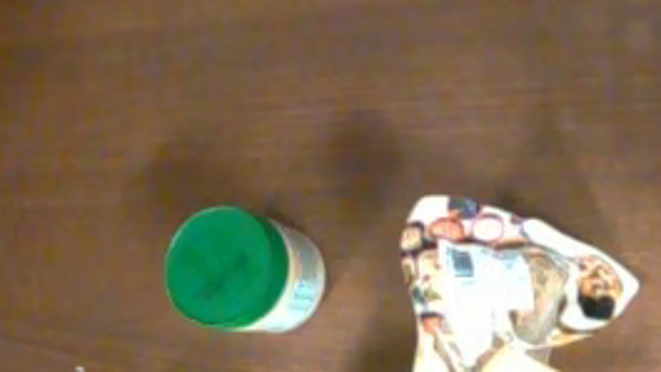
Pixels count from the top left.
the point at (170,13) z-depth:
61.5 cm
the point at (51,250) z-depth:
60.9 cm
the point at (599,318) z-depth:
44.9 cm
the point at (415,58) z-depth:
53.3 cm
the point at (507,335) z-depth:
42.5 cm
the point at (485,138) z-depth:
50.3 cm
